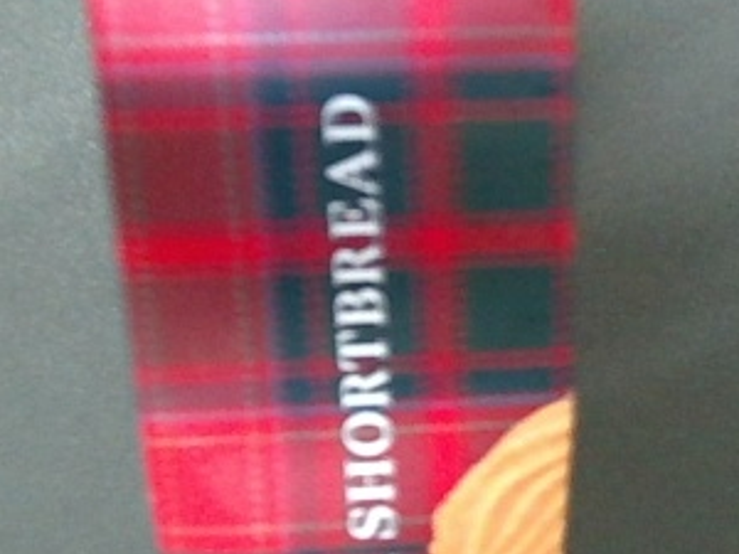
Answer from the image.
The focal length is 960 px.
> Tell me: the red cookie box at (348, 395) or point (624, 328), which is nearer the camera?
red cookie box at (348, 395)
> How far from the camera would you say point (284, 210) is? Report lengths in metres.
0.079
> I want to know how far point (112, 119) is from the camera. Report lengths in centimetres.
7.9
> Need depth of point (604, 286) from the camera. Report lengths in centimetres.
18.6
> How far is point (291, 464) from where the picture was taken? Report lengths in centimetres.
8.4
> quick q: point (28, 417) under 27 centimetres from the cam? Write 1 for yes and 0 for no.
1
